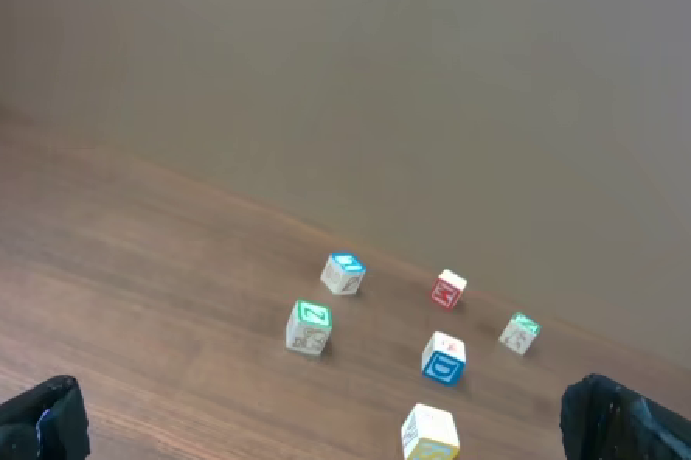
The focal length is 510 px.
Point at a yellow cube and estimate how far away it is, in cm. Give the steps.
Location: (427, 435)
Edges: (401, 430), (459, 448)
Apparent size = sqrt((459 - 401)^2 + (448 - 430)^2) = 61 px
Physical size ≈ 4.2 cm
Distance from the camera = focal length * physical size / apparent size = 510 * 4.2 / 61 = 35.1 cm
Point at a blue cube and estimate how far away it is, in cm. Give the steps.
Location: (446, 355)
Edges: (436, 379), (453, 338)
Apparent size = sqrt((453 - 436)^2 + (379 - 338)^2) = 44 px
Physical size ≈ 4.0 cm
Distance from the camera = focal length * physical size / apparent size = 510 * 4.0 / 44 = 46.4 cm
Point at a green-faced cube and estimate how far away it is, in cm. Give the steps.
Location: (308, 328)
Edges: (302, 354), (315, 304)
Apparent size = sqrt((315 - 302)^2 + (354 - 304)^2) = 52 px
Physical size ≈ 4.2 cm
Distance from the camera = focal length * physical size / apparent size = 510 * 4.2 / 52 = 41.2 cm
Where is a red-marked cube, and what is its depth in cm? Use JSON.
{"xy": [451, 288], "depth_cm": 57.2}
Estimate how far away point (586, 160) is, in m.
0.586
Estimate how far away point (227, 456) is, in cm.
30.4
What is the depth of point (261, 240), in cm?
56.1
